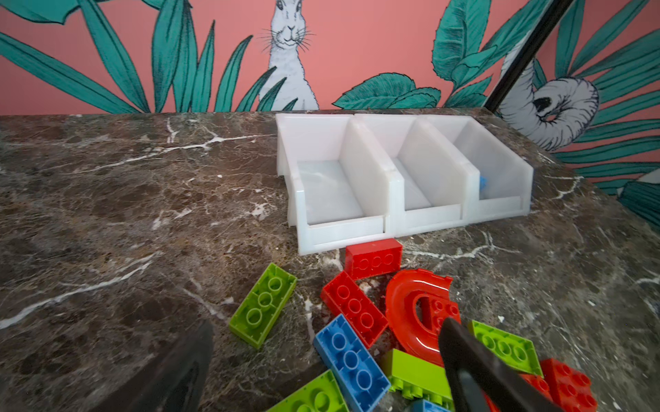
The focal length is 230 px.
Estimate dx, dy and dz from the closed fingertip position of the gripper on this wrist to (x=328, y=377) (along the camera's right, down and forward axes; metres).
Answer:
(0.005, 0.089, 0.099)

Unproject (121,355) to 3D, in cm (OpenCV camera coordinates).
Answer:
(-16.6, 12.1, 19.0)

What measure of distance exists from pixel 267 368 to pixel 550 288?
0.37 meters

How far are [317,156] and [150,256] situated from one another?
0.829ft

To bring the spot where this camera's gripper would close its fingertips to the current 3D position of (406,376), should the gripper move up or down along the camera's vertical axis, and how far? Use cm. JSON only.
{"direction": "down", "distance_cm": 8.4}

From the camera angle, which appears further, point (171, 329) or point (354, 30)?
point (354, 30)

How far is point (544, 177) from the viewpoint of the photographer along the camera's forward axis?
0.49 m

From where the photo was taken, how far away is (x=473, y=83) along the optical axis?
26.72 inches

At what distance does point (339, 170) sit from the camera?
38.6cm

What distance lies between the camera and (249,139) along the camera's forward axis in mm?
404

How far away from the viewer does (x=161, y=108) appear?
0.44m

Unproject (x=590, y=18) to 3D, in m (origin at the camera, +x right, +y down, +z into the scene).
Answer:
(0.618, -0.388, 0.535)

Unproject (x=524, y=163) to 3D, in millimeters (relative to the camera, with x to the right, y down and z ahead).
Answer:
(308, -50, 353)

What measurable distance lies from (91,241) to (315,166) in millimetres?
286

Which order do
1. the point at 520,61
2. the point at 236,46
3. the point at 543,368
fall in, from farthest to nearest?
the point at 520,61 → the point at 236,46 → the point at 543,368

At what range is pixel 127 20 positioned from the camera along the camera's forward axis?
346mm

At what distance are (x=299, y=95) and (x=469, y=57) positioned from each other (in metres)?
0.47

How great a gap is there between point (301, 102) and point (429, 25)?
1.082ft

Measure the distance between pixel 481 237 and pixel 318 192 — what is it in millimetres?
253

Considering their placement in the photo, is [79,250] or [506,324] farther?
[506,324]

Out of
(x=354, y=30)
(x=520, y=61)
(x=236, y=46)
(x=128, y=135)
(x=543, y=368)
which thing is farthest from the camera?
(x=520, y=61)

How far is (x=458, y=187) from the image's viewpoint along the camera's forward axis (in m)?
0.32

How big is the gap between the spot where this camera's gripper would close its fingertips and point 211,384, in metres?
0.16

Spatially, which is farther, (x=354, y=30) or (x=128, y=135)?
(x=354, y=30)

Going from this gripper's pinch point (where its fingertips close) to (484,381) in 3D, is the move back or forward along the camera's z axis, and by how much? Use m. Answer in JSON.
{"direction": "back", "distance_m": 0.024}

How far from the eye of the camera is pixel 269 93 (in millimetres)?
493

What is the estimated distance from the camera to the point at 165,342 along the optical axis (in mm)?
201
